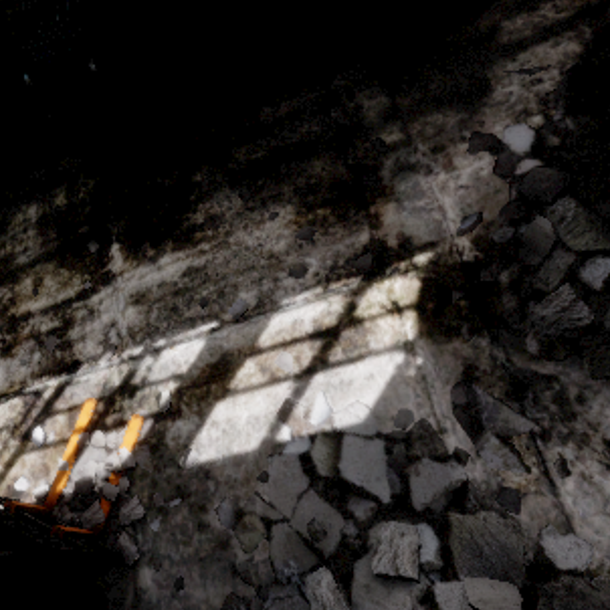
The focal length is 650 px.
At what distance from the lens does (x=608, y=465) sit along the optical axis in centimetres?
493

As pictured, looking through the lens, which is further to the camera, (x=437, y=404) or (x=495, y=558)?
(x=437, y=404)

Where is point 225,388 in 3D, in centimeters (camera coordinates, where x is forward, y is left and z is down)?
(593, 76, 74)

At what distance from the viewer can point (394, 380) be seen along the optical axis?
5.51 m

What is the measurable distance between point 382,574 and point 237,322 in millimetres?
2374

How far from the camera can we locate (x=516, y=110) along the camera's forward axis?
6.00 m

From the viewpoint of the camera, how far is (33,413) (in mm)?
6469

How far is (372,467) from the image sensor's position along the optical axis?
5338 millimetres

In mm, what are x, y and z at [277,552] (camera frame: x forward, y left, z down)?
(5329, 269, 1888)

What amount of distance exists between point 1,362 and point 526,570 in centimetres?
527

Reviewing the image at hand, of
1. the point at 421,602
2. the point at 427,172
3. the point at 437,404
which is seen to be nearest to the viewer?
the point at 421,602

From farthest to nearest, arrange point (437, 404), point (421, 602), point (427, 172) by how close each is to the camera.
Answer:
point (427, 172) → point (437, 404) → point (421, 602)

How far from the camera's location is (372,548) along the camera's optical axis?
198 inches

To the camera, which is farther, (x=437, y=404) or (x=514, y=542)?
(x=437, y=404)

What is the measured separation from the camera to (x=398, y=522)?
16.8 ft

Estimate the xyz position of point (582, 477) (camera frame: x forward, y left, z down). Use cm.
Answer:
(494, -177, 111)

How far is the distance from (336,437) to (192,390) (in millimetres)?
1388

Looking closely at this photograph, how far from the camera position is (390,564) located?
15.9 feet

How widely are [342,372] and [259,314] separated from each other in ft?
3.12

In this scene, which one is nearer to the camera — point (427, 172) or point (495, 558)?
point (495, 558)

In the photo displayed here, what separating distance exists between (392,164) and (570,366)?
2257mm

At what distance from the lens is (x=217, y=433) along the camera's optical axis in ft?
19.0

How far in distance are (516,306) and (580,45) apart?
2489 mm
